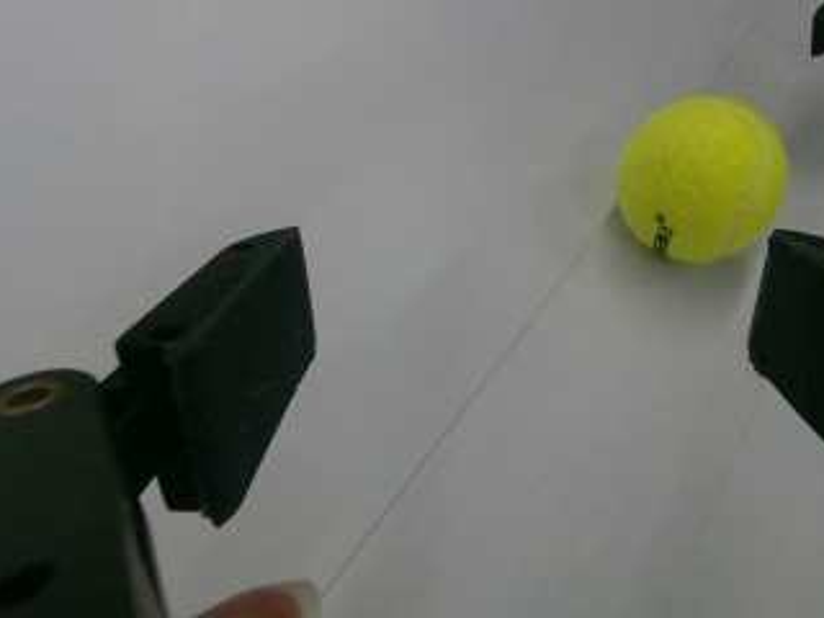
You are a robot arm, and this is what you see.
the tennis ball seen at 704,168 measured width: 2.4 inches.
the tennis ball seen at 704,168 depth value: 8.0 inches.
